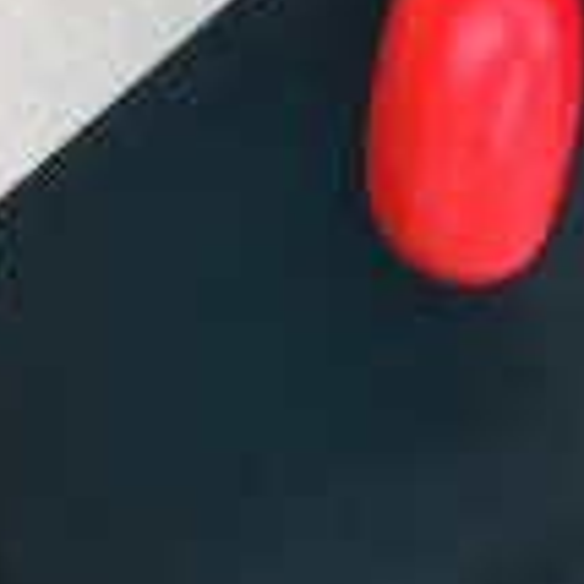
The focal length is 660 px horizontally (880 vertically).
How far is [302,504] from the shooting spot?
236mm

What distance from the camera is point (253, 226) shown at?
0.20 metres

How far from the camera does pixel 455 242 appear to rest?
6.51 inches

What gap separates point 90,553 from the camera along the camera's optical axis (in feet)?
0.81

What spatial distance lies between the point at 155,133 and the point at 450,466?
127 mm

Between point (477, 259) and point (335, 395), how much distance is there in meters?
0.07

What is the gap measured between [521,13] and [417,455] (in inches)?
4.57

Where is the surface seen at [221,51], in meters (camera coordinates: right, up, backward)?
(-0.019, 0.048, -0.177)

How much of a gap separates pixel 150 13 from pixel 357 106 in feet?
0.19

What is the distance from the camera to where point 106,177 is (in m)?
0.19

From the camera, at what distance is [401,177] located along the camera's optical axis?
0.16m

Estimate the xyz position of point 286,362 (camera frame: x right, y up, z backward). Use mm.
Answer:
(-2, -17, -213)

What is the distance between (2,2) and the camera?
0.572ft

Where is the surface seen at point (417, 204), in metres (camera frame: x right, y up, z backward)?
(0.031, 0.016, -0.164)

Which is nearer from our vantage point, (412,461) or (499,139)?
(499,139)

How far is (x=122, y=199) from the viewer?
0.19 m

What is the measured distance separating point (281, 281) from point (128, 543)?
0.330ft

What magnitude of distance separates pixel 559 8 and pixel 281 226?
3.30 inches

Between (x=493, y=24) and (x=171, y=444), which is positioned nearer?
(x=493, y=24)

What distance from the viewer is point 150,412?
0.22 meters
